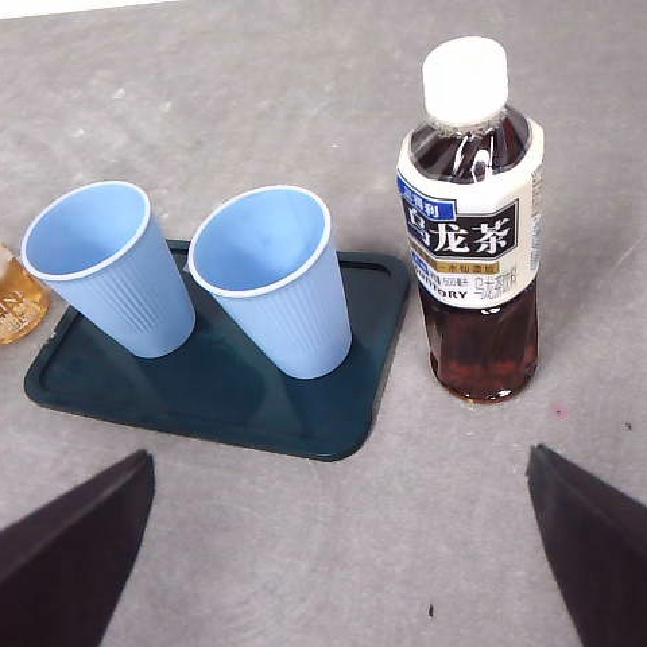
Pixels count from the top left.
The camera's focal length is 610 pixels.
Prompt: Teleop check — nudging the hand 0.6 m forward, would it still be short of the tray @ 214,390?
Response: no

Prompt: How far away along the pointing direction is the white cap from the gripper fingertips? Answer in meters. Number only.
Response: 0.135

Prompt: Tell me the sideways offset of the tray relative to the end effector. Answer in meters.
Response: left: 0.085

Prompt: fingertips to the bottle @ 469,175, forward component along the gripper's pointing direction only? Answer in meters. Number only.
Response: 0.135

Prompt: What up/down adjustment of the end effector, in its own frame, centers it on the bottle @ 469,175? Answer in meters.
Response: up: 0.039

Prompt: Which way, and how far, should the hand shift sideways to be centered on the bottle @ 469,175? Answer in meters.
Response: right: 0.049

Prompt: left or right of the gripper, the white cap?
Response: right

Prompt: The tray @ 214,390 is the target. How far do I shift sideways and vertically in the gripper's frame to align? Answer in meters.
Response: left: 0.085, down: 0.120

